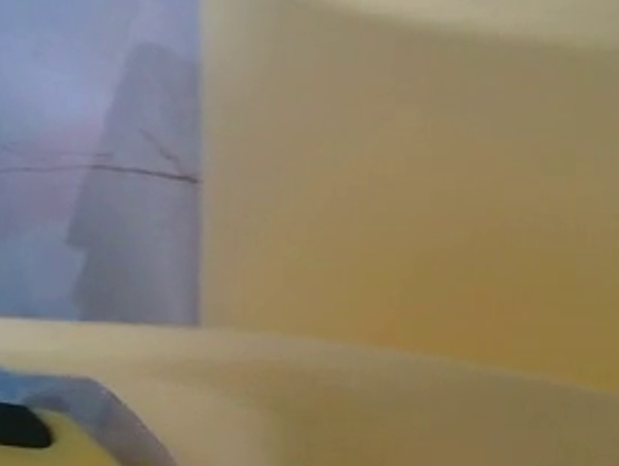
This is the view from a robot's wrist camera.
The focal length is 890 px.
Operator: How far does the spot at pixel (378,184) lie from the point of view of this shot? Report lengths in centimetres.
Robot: 7.7 cm
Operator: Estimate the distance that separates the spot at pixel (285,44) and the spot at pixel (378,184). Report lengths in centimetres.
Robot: 1.5 cm
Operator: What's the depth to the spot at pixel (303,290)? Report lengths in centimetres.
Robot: 8.7 cm
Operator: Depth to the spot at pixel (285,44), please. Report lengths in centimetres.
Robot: 7.8 cm
